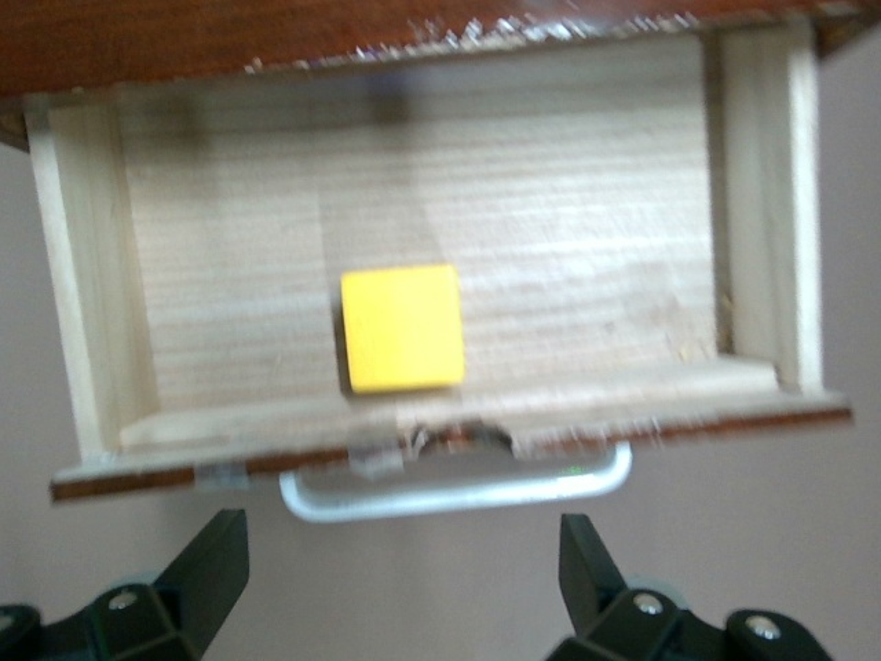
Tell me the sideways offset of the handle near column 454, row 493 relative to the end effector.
1.8 cm right
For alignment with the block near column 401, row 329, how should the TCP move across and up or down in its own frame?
0.7 cm left, 5.2 cm up
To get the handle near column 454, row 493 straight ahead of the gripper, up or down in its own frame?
down
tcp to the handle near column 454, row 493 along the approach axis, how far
13.5 cm
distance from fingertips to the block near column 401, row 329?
9.5 cm
